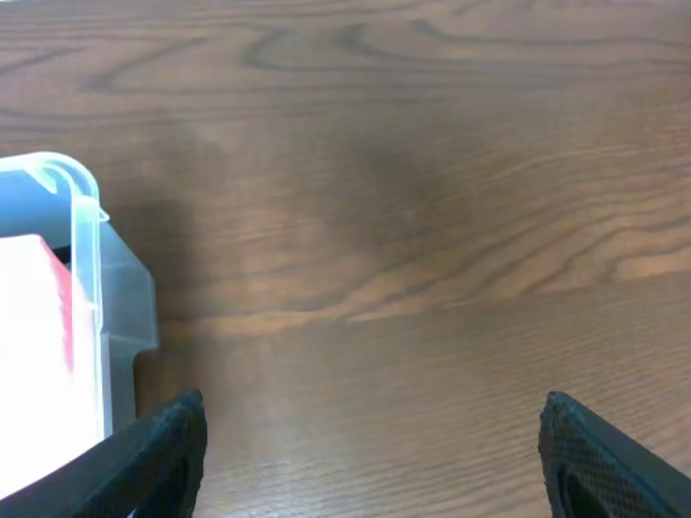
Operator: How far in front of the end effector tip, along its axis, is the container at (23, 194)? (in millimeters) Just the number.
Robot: 180
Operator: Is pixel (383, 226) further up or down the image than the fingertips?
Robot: up
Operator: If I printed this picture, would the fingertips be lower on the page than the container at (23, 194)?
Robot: yes
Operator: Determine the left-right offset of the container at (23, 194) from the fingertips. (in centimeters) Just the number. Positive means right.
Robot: -19.9
